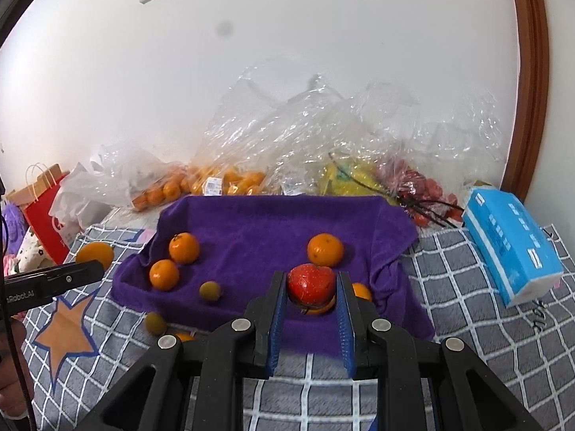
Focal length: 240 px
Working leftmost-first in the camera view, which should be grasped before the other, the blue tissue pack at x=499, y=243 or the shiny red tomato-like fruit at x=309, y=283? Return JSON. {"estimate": "the shiny red tomato-like fruit"}
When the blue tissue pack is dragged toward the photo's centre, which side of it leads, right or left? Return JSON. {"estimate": "left"}
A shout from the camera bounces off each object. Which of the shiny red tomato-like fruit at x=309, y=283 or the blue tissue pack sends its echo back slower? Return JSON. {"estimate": "the blue tissue pack"}
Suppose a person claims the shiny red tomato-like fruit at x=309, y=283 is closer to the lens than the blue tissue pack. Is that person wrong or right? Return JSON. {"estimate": "right"}
